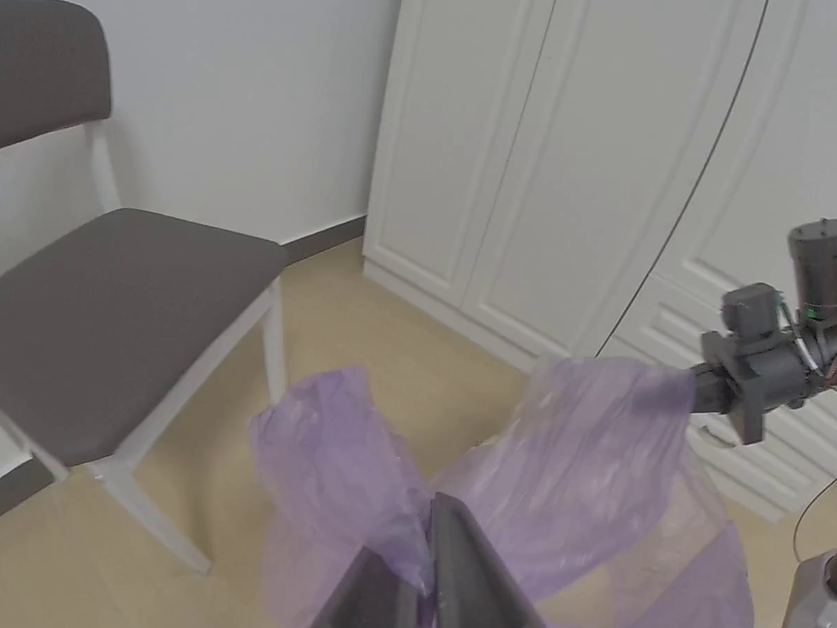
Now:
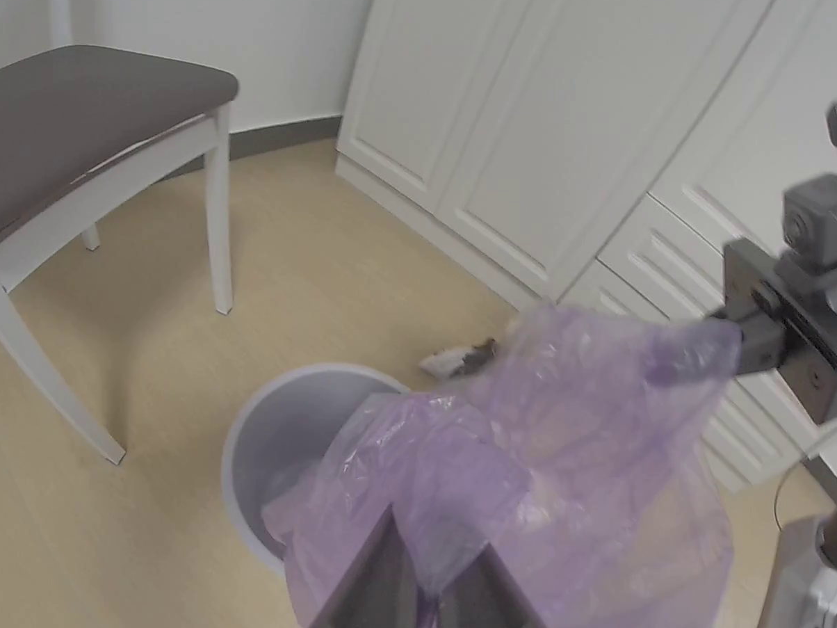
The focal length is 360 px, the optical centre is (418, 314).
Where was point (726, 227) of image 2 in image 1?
[728, 290]
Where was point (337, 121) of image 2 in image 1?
[358, 226]
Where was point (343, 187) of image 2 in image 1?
[372, 287]
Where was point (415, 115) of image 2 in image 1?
[430, 221]
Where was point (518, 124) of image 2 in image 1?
[526, 223]
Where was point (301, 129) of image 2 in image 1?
[326, 237]
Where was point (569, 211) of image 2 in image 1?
[582, 295]
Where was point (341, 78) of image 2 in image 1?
[357, 183]
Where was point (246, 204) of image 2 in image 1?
[287, 318]
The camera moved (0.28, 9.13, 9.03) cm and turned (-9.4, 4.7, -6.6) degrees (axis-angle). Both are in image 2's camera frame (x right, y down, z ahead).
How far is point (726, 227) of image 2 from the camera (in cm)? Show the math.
In image 1: (728, 290)
Lens distortion: too large to triangulate
Depth by eye ≈ 56.0 cm
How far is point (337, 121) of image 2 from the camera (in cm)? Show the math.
In image 1: (358, 226)
Lens distortion: too large to triangulate
Depth by eye ≈ 124.4 cm
